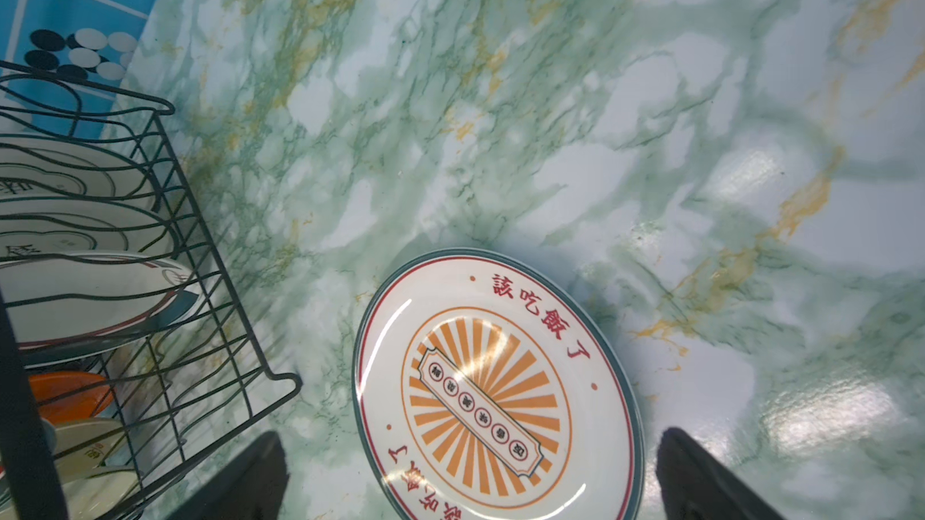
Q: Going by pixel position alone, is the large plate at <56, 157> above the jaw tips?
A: yes
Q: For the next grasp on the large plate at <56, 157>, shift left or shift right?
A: left
